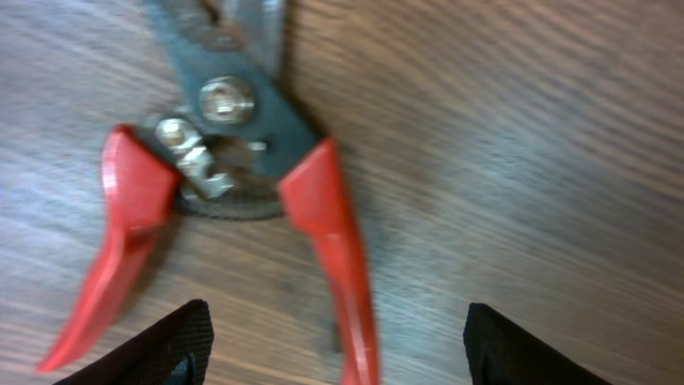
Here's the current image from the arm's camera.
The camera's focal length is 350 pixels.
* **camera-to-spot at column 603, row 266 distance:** 12.7 cm
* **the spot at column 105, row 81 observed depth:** 9.9 cm
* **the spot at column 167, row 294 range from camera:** 12.6 cm
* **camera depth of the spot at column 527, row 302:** 13.2 cm
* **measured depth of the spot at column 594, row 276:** 12.9 cm
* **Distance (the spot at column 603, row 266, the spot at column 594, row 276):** 0.5 cm
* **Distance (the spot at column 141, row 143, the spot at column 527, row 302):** 14.4 cm
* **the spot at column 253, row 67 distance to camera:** 9.1 cm
